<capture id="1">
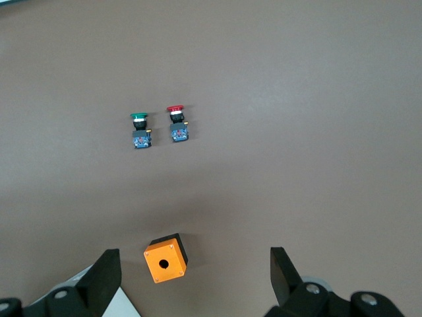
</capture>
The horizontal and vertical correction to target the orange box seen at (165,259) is 90 mm left and 210 mm down.
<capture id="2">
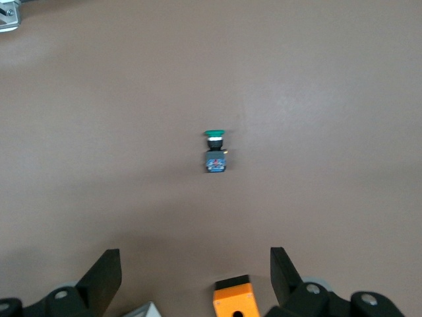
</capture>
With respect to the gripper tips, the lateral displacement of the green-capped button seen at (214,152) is 18 mm right.
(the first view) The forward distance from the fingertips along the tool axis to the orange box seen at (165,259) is 385 mm.
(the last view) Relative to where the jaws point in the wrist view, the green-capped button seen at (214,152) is 37 mm up.
